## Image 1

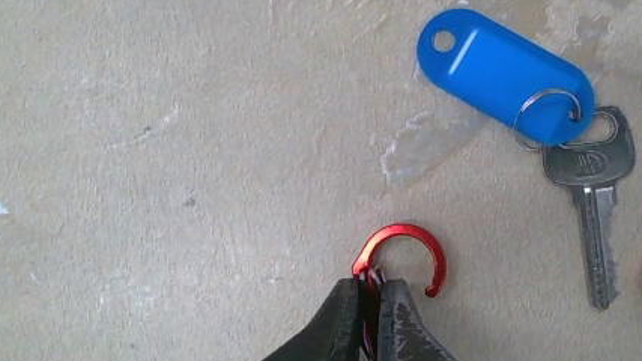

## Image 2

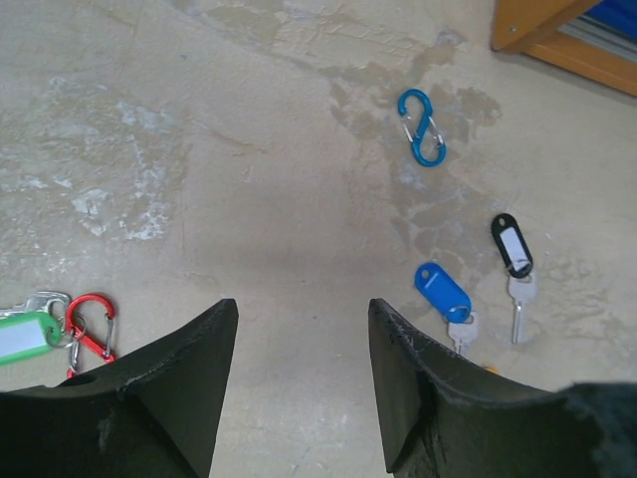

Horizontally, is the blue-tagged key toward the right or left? Right
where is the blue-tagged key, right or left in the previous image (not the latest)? Right
